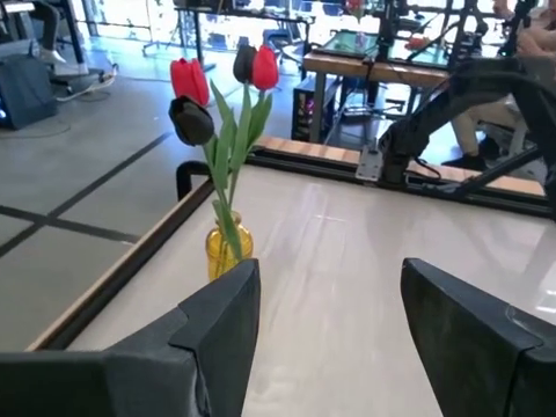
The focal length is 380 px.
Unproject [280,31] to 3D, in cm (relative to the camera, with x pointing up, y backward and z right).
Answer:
(201.7, -429.0, 3.7)

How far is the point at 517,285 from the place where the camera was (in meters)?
0.60

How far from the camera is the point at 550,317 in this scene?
53.9 centimetres

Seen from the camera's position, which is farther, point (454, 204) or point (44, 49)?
point (44, 49)

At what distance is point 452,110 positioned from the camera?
1.898 feet

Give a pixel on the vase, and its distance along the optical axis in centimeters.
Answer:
(226, 246), 49.4 centimeters

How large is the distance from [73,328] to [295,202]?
45.0 cm

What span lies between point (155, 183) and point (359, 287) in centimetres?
200.2

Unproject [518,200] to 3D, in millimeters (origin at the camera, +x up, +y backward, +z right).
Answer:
(17, -796, 530)

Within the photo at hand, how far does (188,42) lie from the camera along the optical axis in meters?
4.53

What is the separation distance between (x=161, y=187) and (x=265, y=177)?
1611 mm

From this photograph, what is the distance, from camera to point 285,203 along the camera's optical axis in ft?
2.53

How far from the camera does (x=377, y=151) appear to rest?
3.026ft

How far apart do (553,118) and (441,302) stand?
422 mm

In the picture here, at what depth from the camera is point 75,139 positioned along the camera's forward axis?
111.04 inches

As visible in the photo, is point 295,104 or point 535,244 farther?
point 295,104

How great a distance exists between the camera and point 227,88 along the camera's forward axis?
3781mm

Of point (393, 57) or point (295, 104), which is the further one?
point (295, 104)
